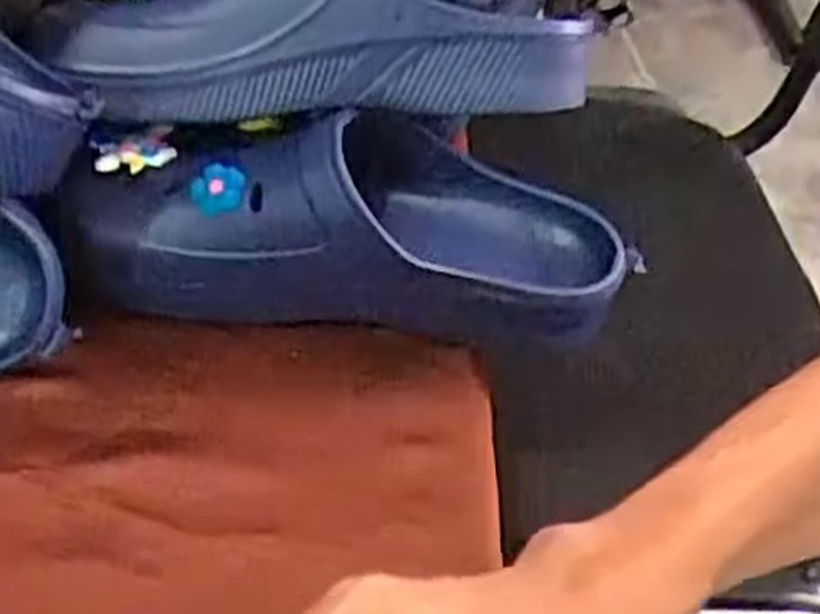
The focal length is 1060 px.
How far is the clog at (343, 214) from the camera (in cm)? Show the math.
Edge pixels: (53, 200), (630, 250)
Real span ~ 27.5 cm
Apparent span = sqrt((630 - 53)**2 + (250 - 200)**2) = 579 px
Depth = focal length * real span / apparent span = 1060 * 27.5 / 579 = 50.3 cm
